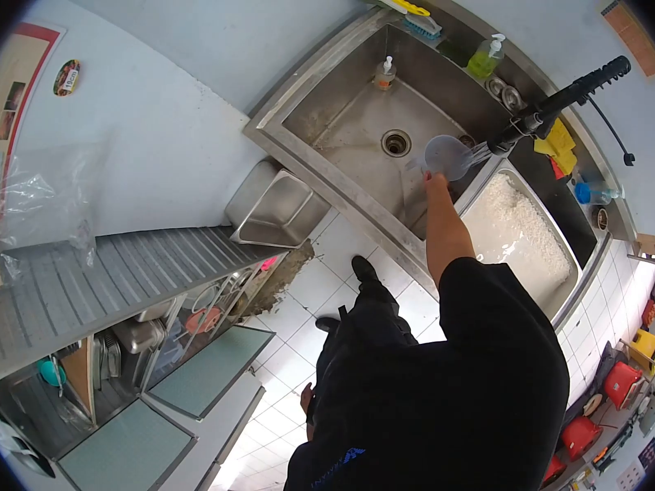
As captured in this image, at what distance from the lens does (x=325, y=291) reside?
155.2cm

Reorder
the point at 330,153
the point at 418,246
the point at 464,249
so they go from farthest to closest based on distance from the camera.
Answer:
the point at 330,153 > the point at 418,246 > the point at 464,249

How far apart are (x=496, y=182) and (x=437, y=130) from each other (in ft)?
1.193

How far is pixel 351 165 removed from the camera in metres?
0.922

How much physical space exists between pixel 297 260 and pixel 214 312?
1.988 ft

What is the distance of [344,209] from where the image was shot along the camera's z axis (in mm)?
628

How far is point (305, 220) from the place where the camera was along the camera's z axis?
136.1 cm

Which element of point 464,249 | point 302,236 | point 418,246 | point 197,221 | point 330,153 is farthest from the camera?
point 302,236

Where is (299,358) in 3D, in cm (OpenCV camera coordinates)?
(-19.3, 75.9, 156.6)

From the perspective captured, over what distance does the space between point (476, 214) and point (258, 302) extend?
1.387 metres

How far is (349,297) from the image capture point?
4.989 ft

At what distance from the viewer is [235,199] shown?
2.881 ft

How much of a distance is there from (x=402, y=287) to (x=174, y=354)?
1.277 m

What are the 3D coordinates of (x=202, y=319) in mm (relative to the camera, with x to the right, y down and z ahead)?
(-519, 306, 918)

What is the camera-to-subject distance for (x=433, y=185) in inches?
24.18

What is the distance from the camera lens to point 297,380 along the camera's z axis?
159.0 cm

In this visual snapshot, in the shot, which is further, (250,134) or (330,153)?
(330,153)

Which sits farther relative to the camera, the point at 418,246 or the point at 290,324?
the point at 290,324

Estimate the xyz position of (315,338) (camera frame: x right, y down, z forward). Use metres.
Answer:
(-0.080, 0.599, 1.543)

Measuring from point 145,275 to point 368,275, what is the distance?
1.210 meters

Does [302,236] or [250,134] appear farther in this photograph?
[302,236]

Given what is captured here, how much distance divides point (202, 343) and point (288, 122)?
120.1 centimetres

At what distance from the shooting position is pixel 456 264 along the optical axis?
1.146ft
